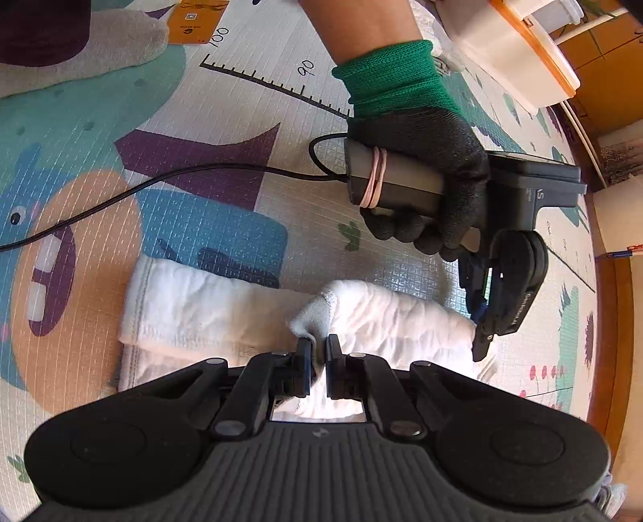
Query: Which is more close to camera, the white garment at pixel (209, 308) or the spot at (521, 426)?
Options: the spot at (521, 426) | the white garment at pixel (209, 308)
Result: the spot at (521, 426)
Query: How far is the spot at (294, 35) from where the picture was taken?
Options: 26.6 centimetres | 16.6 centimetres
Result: 26.6 centimetres
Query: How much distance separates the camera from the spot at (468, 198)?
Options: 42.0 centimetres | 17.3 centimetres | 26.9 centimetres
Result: 17.3 centimetres
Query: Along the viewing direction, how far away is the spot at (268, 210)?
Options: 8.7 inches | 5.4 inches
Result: 8.7 inches
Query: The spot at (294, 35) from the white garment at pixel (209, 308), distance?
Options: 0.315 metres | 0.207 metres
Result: 0.315 metres
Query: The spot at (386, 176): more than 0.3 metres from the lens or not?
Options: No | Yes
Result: No
